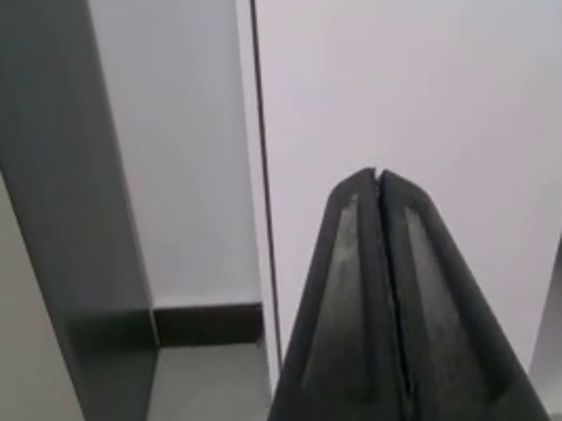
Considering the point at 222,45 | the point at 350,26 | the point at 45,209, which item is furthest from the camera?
the point at 222,45

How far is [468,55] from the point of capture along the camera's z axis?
0.454 m

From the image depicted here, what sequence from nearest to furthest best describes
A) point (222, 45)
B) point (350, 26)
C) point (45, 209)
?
point (350, 26) → point (45, 209) → point (222, 45)

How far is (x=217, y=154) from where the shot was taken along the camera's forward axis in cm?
79.4

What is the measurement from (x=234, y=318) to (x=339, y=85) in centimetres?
52.4

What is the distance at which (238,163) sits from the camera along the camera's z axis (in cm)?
79.9

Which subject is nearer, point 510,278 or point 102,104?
point 510,278

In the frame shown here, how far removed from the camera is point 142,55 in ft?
2.397

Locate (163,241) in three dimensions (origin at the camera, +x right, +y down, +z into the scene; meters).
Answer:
(-0.146, 0.039, 0.863)

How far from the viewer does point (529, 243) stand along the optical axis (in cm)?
54.5

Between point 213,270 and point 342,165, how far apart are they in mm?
423

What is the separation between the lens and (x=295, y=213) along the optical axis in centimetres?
52.9

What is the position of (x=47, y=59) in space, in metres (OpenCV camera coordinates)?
(-0.194, -0.125, 0.583)

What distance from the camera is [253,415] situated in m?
0.848

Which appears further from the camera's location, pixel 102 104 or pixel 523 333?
pixel 102 104

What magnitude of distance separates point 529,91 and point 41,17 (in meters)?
0.389

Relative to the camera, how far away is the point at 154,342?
36.65 inches

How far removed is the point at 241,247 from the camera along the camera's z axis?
86.5 cm

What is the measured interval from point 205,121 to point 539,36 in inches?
16.25

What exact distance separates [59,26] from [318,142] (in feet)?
0.909

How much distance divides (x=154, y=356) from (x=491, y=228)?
21.54 inches

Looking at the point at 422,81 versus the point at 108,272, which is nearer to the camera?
the point at 422,81

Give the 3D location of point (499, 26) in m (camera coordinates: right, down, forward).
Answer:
(0.144, -0.121, 0.444)
